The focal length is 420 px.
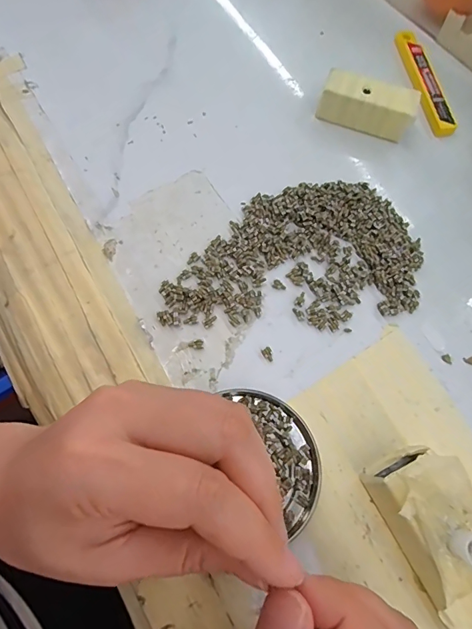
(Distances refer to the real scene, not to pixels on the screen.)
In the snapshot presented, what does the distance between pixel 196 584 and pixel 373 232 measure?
0.226 meters

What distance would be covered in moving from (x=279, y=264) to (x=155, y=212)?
0.292ft

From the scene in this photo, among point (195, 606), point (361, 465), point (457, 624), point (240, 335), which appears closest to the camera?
point (457, 624)

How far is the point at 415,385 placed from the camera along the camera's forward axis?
0.246m

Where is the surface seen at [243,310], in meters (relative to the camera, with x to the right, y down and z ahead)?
(0.005, -0.002, 0.255)

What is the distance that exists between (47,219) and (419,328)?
24.1 cm

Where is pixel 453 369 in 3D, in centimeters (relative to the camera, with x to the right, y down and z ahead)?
(12.9, 3.3, 25.1)

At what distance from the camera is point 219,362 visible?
0.802 ft

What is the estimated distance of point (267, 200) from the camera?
0.923ft

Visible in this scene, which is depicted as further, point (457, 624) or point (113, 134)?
point (113, 134)

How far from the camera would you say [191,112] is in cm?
30.9

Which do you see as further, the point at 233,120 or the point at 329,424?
the point at 233,120

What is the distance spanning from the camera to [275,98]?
0.321 meters

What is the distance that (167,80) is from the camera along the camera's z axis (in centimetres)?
32.0

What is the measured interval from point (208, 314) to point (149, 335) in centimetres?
3.7

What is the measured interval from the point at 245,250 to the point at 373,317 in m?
0.089

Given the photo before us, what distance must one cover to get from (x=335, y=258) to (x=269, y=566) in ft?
0.615

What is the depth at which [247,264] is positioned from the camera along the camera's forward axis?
0.865 ft

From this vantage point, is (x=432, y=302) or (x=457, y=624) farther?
(x=432, y=302)

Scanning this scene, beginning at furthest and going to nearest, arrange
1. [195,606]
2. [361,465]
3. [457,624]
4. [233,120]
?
[233,120] > [361,465] > [195,606] > [457,624]

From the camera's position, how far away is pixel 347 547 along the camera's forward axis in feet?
0.691

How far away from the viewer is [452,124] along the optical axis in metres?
0.308

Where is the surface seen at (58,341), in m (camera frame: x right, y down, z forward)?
(-0.099, 0.015, 0.235)
